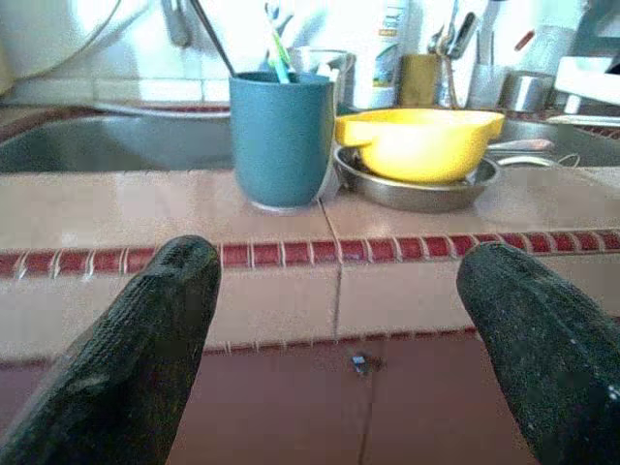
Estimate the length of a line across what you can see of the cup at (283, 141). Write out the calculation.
Physical size ~ 7.4 cm
Opposite edges: (232, 141), (330, 141)
Size in the image = 330 - 232 = 98 px
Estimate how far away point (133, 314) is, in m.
0.065
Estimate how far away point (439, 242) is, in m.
0.273
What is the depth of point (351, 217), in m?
0.302
